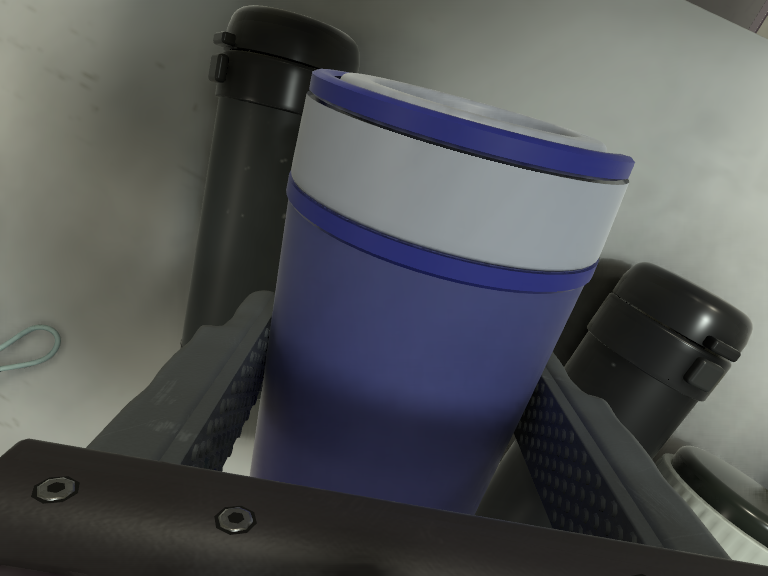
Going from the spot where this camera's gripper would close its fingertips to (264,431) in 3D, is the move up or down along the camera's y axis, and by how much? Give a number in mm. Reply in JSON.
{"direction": "down", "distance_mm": 20}

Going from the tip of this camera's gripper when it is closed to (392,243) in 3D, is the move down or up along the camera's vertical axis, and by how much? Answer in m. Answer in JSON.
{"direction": "up", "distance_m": 0.030}

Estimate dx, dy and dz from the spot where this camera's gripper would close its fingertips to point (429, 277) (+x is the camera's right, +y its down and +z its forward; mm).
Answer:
(5, -23, -73)

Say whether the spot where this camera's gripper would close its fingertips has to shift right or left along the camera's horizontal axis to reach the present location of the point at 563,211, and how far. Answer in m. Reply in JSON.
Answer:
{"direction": "right", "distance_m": 0.032}

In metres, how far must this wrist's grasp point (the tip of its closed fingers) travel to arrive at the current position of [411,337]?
0.07

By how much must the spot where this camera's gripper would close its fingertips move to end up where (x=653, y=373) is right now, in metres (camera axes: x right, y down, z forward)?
(0.116, 0.018, 0.062)

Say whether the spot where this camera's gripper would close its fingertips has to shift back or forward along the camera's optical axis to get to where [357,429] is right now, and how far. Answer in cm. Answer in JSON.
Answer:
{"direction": "back", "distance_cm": 5.4}

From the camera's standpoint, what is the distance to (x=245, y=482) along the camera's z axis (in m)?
0.07

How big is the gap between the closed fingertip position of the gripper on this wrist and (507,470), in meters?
0.14

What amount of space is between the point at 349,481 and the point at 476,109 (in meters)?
0.11

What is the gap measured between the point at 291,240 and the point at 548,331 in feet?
0.21

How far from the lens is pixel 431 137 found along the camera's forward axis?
0.10 m

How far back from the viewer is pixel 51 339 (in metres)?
0.38

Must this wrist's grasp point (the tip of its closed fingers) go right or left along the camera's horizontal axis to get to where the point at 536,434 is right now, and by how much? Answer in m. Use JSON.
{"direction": "right", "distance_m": 0.038}

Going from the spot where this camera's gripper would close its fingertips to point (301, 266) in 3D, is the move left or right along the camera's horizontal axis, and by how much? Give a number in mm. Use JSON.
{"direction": "left", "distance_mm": 23}

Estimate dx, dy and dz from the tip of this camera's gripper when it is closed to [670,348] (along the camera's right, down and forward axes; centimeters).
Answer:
(12.2, 0.6, 5.9)

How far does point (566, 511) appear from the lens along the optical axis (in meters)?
0.12

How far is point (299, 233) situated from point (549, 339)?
64mm

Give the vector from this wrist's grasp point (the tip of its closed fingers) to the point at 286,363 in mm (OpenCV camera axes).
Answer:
(-29, -2, -45)

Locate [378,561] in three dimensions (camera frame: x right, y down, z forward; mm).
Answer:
(-1, 31, 62)
